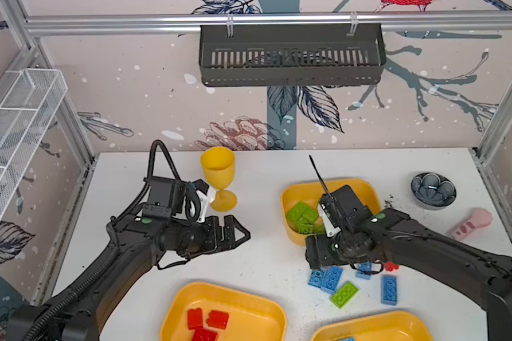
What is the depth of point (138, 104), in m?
1.179
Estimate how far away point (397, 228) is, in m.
0.642
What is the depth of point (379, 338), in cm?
88.3
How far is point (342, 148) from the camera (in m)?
1.265
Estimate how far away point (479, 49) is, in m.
1.050
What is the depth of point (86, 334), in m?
0.437
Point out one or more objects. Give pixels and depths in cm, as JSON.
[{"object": "blue lego brick", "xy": [389, 282], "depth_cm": 94.6}, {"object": "red lego brick", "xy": [217, 319], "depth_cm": 90.2}, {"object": "small red lego brick", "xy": [194, 317], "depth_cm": 91.0}, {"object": "white wire mesh shelf", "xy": [26, 112], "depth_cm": 90.9}, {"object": "dark grey round dish", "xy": [430, 188], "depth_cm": 113.1}, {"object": "black hanging wire basket", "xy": [229, 57], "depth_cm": 97.2}]
